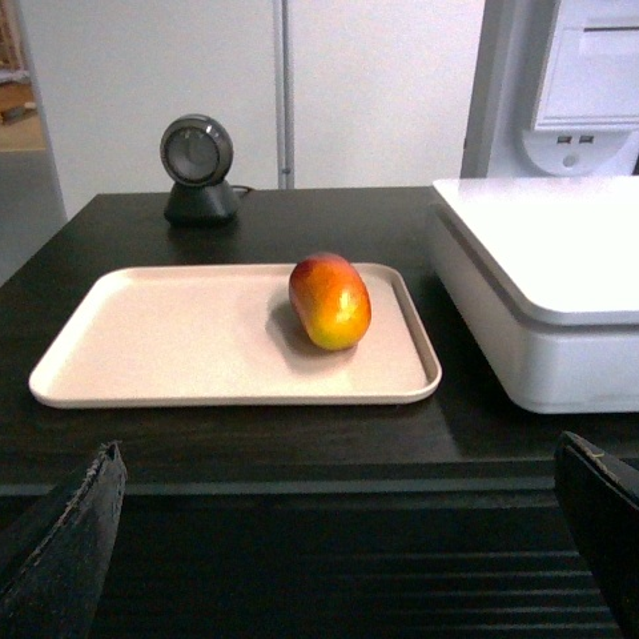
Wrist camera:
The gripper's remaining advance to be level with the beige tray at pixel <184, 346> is 31 centimeters.
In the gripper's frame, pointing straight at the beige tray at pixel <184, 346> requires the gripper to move down.
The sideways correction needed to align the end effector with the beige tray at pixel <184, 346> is 9 centimeters left.
